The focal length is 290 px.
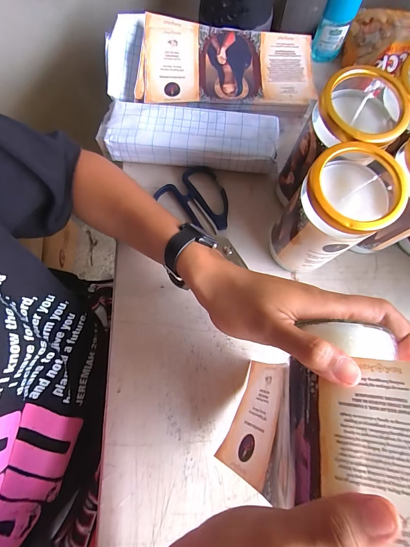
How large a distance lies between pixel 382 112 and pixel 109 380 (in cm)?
35.9

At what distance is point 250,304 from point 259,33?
0.37m

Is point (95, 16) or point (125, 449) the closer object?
point (125, 449)

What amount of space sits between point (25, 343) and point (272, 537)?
22.5cm

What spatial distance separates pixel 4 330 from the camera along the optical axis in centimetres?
23.4

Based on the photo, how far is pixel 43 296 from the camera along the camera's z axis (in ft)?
0.97

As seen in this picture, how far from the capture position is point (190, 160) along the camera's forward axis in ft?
1.14

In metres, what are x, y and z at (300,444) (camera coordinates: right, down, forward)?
(0.058, 0.103, 0.180)

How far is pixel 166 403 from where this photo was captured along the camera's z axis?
301mm

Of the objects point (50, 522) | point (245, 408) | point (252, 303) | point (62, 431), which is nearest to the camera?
point (252, 303)

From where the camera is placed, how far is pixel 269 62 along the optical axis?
0.37 m

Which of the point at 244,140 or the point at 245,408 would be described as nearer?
the point at 245,408

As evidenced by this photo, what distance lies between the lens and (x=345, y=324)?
0.18m

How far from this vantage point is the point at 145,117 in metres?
0.34

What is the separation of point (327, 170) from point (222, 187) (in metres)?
0.14

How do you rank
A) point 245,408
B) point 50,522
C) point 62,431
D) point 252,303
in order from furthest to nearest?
point 50,522, point 62,431, point 245,408, point 252,303

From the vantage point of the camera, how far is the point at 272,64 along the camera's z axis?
0.37 meters

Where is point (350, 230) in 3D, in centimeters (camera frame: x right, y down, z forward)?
(10.1, -3.0, 20.3)

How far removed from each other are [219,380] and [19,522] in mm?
264

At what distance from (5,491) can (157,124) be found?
42.4 cm

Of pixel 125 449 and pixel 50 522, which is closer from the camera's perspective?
pixel 125 449

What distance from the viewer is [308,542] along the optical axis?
141 millimetres

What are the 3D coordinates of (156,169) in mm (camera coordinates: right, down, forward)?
(-61, -132, 362)
